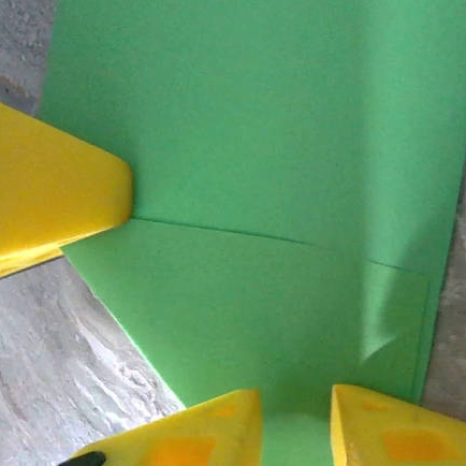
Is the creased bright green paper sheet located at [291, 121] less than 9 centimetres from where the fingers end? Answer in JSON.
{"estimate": true}
